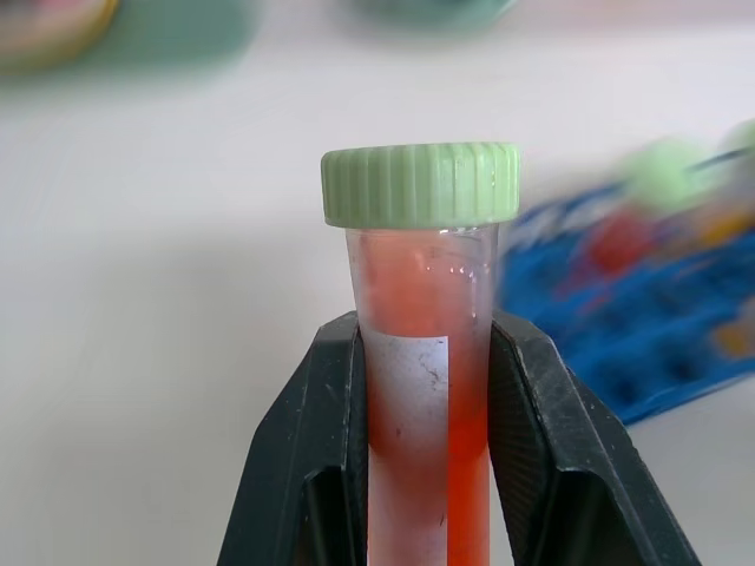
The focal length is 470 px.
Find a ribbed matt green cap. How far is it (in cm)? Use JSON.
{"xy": [431, 185], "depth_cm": 6.7}
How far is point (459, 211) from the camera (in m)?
0.068
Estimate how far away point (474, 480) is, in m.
0.084
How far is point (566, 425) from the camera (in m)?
0.062
